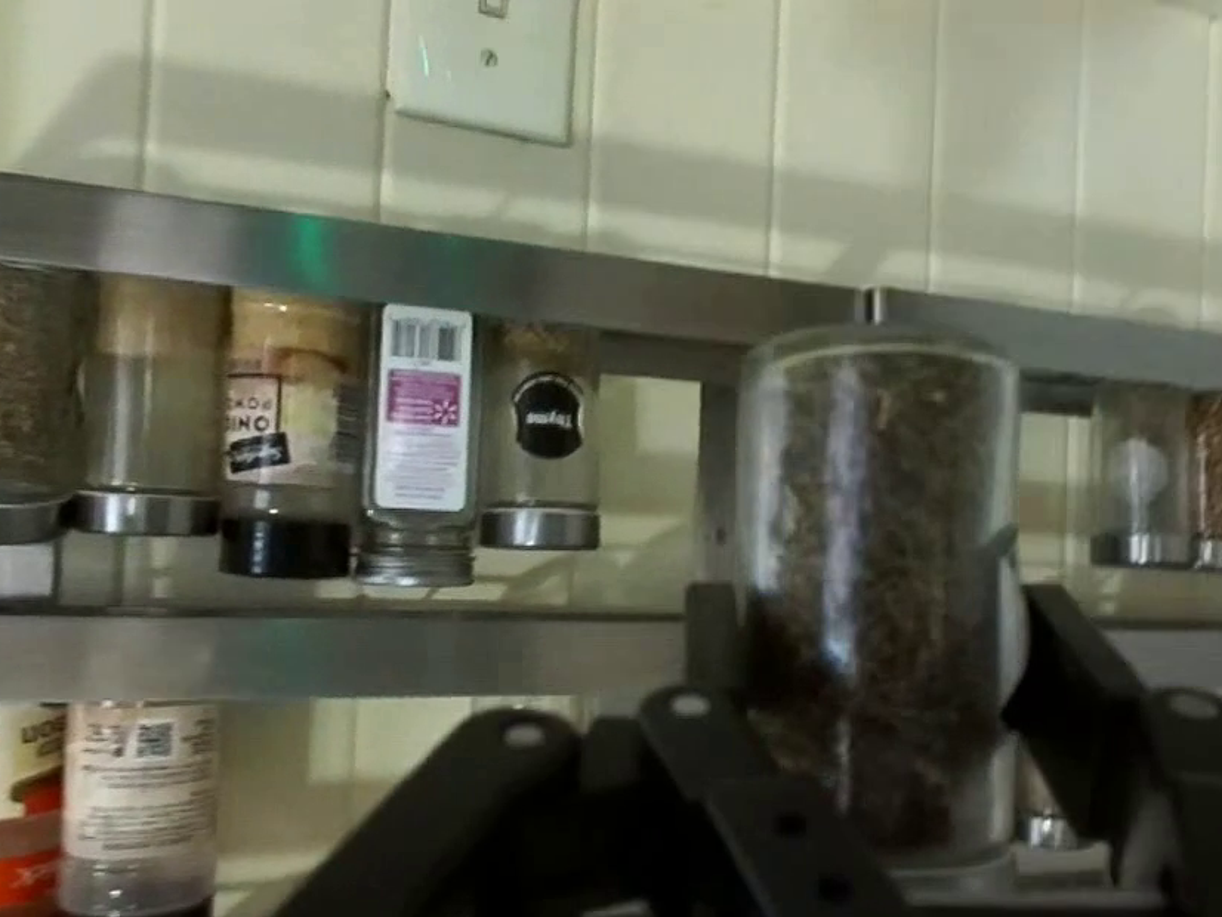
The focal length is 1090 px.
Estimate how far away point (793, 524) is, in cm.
15.3
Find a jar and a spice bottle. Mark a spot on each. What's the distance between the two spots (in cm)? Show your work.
Jar: at (878, 404), depth ≈ 14.8 cm
Spice bottle: at (542, 360), depth ≈ 38.9 cm
Offset across the image ≈ 8.7 cm
Depth offset = 38.9 − 14.8 = 24.1 cm
Straight-line distance = √(offset across the image² + depth offset²) = √(8.7² + 24.1²) = 25.6 cm
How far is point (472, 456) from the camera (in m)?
0.38
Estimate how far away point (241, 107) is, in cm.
40.6
